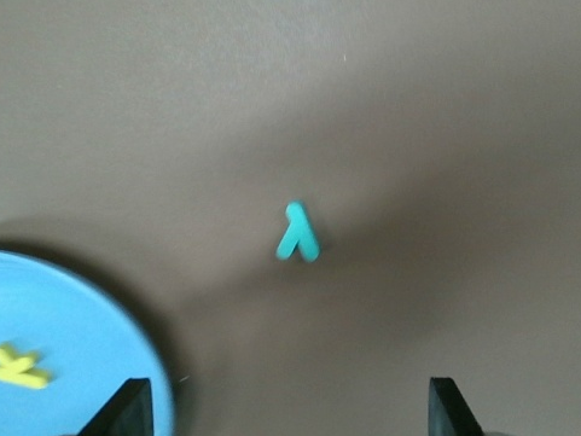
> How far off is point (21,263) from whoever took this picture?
10.5 in
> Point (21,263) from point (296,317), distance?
6.2 in
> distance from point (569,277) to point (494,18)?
6.1 in
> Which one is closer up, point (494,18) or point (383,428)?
point (494,18)
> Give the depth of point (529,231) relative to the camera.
10.3 in
